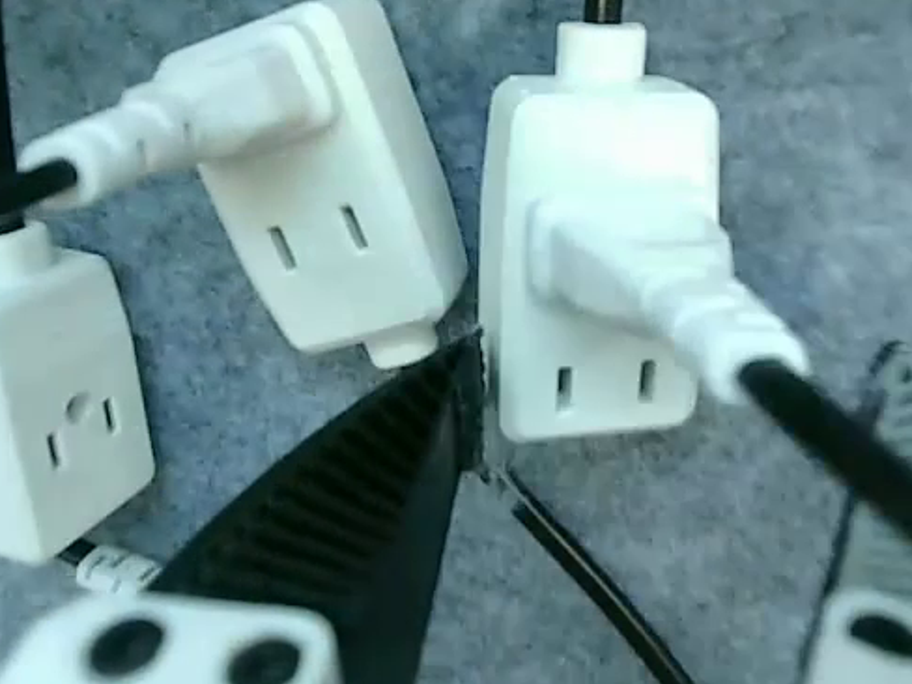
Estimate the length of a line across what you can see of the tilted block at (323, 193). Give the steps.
Actual size: about 3.1 cm
Opposite edges: (225, 229), (434, 154)
Size in pixels = sqrt((434 - 225)^2 + (229 - 154)^2) = 222 px
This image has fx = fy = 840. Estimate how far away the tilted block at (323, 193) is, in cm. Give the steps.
Depth = focal length * actual size / size in pixels = 840 * 3.1 / 222 = 11.7 cm
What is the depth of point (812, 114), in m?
0.119
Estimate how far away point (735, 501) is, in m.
0.142
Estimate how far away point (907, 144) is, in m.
0.118
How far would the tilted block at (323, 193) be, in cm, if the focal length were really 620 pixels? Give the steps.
Depth = focal length * actual size / size in pixels = 620 * 3.1 / 222 = 8.7 cm
